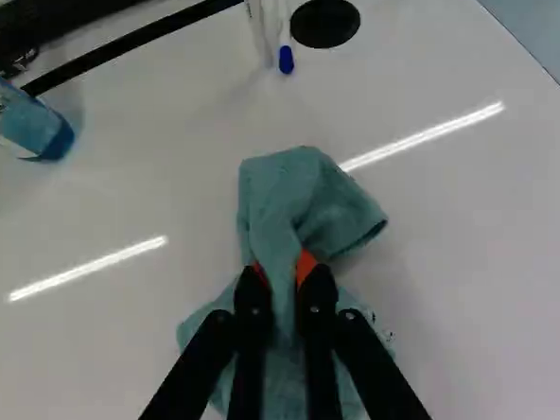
3D dist the spot at pixel (453, 114) to the spot at pixel (189, 397)	32 centimeters.
dist the spot at pixel (80, 369) to the spot at pixel (153, 383)	8 centimeters.
nearer of the spot at pixel (47, 270) and the spot at pixel (80, 369)	The spot at pixel (80, 369).
the spot at pixel (189, 397) observed depth	9 centimeters.
camera range to the spot at pixel (453, 114)	24 centimeters.
